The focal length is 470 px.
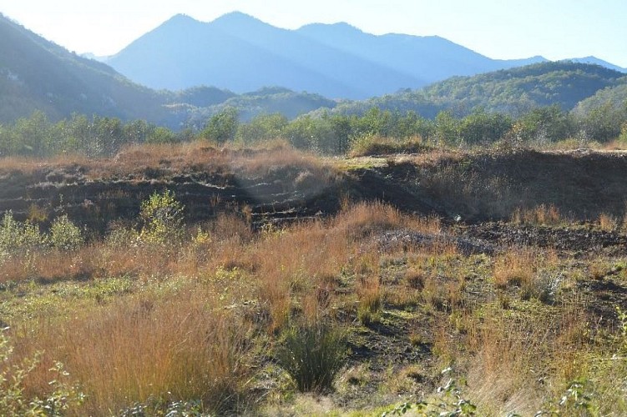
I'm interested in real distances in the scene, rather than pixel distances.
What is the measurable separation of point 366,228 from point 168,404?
23.8 ft

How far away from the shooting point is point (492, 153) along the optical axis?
14.9 m

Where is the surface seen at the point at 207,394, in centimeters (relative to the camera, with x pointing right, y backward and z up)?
(-75, -329, -131)

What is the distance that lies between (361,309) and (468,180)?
966 cm

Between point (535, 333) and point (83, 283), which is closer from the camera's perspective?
point (535, 333)

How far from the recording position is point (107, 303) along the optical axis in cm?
570

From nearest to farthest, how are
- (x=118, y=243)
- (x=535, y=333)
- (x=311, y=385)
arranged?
(x=311, y=385)
(x=535, y=333)
(x=118, y=243)

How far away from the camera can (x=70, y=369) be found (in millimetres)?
3285

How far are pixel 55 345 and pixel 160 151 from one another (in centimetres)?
1313

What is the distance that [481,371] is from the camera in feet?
11.9

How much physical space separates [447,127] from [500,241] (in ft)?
143

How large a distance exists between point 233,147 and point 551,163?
10732 mm

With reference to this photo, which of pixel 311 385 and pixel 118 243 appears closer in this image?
pixel 311 385

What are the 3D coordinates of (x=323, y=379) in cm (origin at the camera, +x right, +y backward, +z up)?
(8, -370, -136)

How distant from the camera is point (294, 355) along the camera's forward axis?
12.5 ft

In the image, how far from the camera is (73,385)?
10.2 feet

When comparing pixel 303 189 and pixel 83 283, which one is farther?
pixel 303 189

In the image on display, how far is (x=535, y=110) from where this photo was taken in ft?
174

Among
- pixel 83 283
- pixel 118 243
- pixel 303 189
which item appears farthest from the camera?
pixel 303 189

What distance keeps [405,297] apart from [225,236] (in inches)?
228

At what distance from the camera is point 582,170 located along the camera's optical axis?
46.8 feet

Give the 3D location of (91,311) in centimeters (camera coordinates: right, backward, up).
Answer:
(-243, -509, -113)

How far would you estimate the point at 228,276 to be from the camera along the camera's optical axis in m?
6.42
